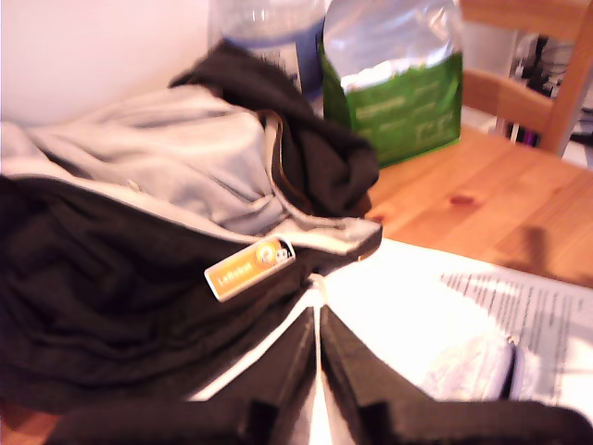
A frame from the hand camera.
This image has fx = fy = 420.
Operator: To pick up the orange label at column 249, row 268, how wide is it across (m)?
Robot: 0.039 m
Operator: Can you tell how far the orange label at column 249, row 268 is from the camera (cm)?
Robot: 46.1 cm
